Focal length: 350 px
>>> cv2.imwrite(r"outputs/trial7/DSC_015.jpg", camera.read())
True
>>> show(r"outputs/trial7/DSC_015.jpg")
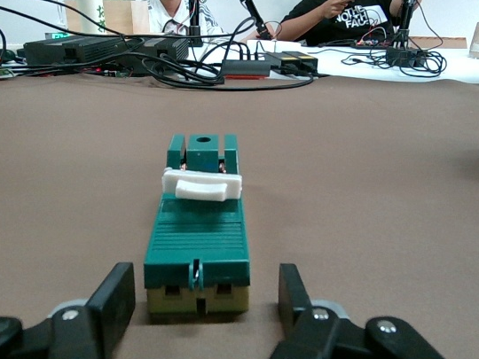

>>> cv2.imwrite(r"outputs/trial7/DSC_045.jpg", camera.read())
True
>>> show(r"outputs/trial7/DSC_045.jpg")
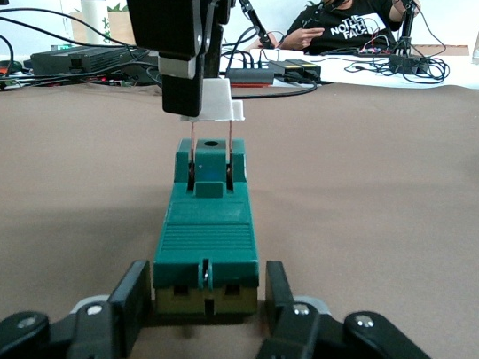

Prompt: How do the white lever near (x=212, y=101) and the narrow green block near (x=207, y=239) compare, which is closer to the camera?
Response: The narrow green block, I think.

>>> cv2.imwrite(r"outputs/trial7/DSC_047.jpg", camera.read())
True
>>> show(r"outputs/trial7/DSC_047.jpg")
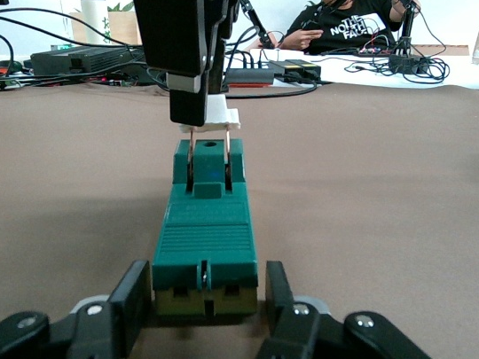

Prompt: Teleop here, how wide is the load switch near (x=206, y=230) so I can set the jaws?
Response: I'd say 0.043 metres.

